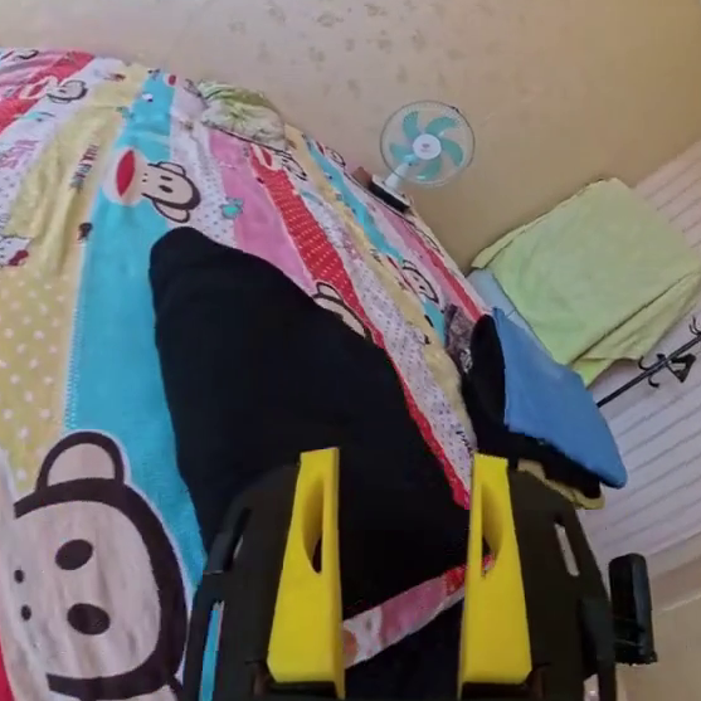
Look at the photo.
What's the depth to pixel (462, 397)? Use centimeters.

66.2 cm

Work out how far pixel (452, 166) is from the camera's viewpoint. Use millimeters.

1407 mm

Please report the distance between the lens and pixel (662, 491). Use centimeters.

154.4 cm

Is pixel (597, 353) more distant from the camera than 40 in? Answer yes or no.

yes

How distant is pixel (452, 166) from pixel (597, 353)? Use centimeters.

129.1 cm

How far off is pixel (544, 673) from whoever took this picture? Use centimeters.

4.0 cm

